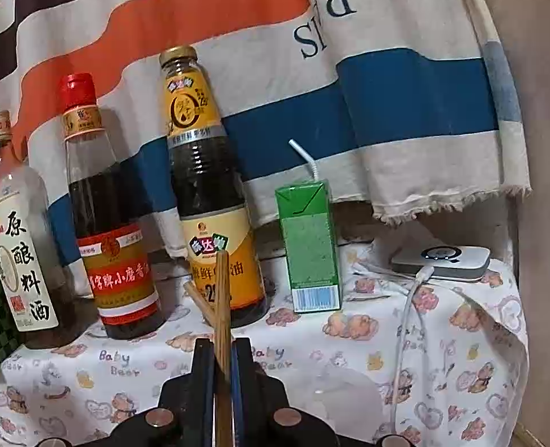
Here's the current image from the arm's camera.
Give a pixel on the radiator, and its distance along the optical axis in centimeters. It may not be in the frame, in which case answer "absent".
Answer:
absent
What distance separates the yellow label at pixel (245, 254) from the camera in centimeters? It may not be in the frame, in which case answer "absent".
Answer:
approx. 28.4 centimetres
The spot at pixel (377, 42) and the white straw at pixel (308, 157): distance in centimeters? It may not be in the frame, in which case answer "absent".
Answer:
approx. 13.0 centimetres
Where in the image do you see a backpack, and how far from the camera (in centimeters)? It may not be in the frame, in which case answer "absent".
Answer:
absent
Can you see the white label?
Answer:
yes
